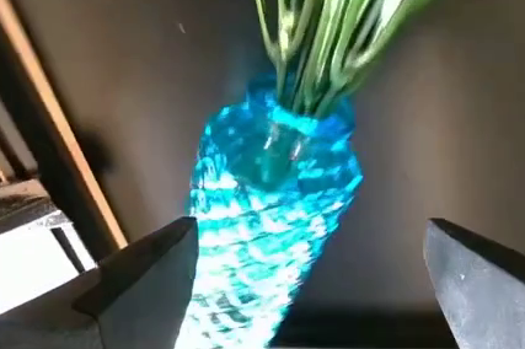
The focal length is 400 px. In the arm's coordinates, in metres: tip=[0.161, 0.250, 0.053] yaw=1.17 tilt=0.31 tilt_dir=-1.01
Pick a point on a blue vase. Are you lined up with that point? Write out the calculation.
Blue vase: pixel (272, 210)
Going straight down, the gripper lands at: (321, 214)
Gap right in the image ≈ -0.015 m
Gap up in the image ≈ 0.001 m
Image right, in the arm's axes = (cos(yaw), sin(yaw)) = (cos(1.17), sin(1.17)) = (0.390, 0.921)
Image up, in the arm's axes = (-sin(yaw), cos(yaw)) = (-0.921, 0.390)
Move = gap right * image right + gap up * image up = -0.015 * (0.390, 0.921) + 0.001 * (-0.921, 0.390) = (-0.007, -0.013) m
Target = tip + move = (0.161, 0.250) + (-0.007, -0.013) = (0.154, 0.237) m
Length of the move = sqrt((-0.007)^2 + (-0.013)^2) = 0.015 m
Lined up (within 0.02 m)? 0.015 < 0.02, so yes
